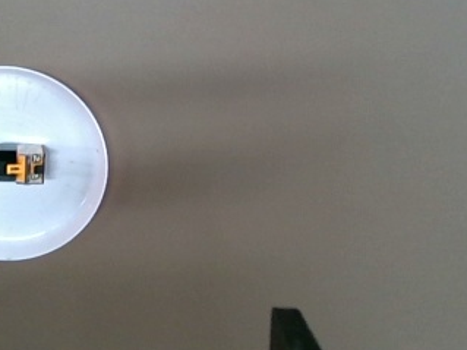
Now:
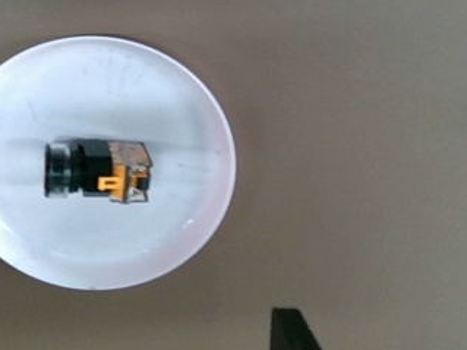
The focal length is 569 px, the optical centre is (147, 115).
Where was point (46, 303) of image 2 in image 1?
out of view
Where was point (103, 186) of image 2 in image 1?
[10, 171]
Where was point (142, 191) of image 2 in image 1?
[39, 175]
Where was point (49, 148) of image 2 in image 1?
out of view
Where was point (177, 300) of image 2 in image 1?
[78, 273]
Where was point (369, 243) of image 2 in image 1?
[220, 221]
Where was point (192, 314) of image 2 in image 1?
[90, 284]
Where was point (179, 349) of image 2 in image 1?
[82, 315]
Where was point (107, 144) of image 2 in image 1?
[16, 145]
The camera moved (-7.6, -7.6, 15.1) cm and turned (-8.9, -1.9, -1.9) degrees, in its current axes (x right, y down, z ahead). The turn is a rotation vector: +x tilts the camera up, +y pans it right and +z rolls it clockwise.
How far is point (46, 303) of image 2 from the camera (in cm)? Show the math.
Same point in image 1: out of view, so can't triangulate
Estimated depth ~ 43.1 cm
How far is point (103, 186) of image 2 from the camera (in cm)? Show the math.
Same point in image 1: (10, 171)
Lens distortion: small
Corrected for the turn = (10, 171) rotated by (8.9, 1.9, 1.9) degrees = (30, 78)
Shift in y = 78 - 186 = -108 px
Pixels from centre = 78 - 115 = -37 px
Depth = (focal length * move down - pixels from centre * move ahead) / shift = (569 * (-7.6) - (-37) * 15.1) / (-108) = (-4324.4 - (-558.7)) / (-108) = -3765.7 / (-108) = 34.9 cm
